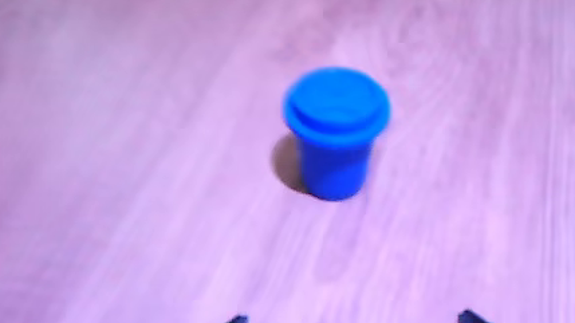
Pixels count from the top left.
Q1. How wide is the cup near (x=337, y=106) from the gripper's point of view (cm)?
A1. 3.2 centimetres

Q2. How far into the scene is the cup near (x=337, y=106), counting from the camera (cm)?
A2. 20.0 centimetres

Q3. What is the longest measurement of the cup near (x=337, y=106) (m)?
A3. 0.046 metres

